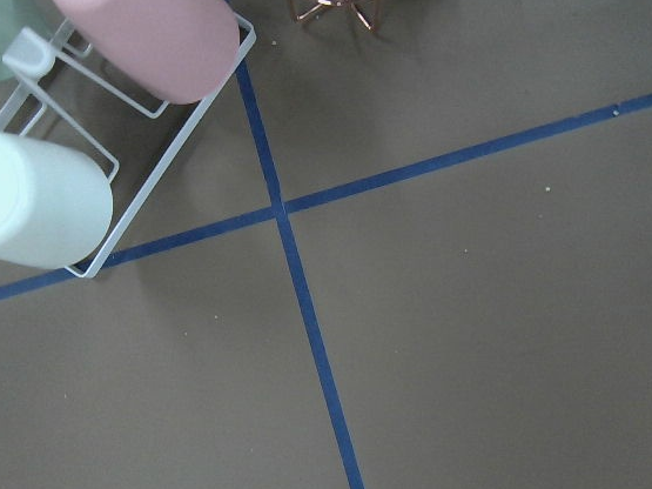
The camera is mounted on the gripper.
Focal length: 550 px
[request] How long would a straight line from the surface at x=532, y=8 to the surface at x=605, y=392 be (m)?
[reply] About 0.295 m, straight-line.
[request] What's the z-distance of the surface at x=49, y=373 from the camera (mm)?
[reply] 414 mm, roughly.
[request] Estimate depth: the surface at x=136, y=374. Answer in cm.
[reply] Depth: 41.1 cm.
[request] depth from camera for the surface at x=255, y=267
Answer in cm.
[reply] Roughly 41.6 cm from the viewpoint.
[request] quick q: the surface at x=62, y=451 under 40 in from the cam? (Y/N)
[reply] Y
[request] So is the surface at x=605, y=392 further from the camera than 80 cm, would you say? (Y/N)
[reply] N
